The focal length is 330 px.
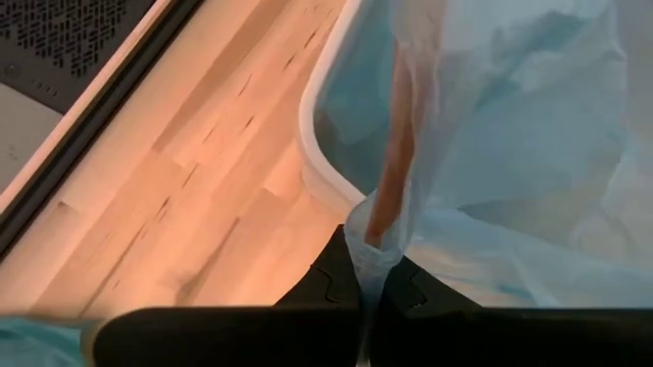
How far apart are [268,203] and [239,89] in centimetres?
14.2

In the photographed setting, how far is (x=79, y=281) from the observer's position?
1.181ft

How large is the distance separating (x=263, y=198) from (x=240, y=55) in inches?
6.91

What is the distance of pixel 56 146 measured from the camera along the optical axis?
0.35 meters

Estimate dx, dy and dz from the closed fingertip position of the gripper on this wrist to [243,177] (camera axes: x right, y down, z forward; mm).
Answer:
(-112, -30, 283)

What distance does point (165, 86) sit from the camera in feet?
1.26

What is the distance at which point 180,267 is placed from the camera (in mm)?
377

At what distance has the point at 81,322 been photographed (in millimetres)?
359

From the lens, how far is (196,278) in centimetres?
37.9

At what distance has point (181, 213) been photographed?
1.246 feet

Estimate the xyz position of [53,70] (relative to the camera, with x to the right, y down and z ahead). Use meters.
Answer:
(-0.456, -0.192, 0.541)

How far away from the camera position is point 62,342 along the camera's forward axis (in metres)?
0.33

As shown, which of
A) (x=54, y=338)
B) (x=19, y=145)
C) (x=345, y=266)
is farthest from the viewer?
(x=19, y=145)

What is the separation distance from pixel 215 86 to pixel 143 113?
0.289ft

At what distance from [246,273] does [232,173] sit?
4.68 inches

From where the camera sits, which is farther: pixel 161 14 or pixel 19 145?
pixel 19 145

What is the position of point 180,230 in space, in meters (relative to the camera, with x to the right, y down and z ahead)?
(-0.171, 0.051, 0.379)

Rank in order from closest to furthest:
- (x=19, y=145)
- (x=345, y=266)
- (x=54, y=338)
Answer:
1. (x=345, y=266)
2. (x=54, y=338)
3. (x=19, y=145)

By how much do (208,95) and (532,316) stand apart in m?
0.41

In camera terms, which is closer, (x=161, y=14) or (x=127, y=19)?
(x=161, y=14)

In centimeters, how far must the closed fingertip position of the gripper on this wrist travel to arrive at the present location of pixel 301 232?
29.6

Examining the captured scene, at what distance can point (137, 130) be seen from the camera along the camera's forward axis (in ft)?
1.24

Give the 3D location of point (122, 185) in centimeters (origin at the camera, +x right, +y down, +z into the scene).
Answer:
(-23.4, -0.2, 37.2)

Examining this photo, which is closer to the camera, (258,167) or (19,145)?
(258,167)

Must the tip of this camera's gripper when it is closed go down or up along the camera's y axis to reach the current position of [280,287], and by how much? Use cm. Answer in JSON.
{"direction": "down", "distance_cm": 10.1}

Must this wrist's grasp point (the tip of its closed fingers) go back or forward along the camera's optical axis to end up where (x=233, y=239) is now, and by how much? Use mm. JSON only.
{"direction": "forward", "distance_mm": 278}

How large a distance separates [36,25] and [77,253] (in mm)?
438
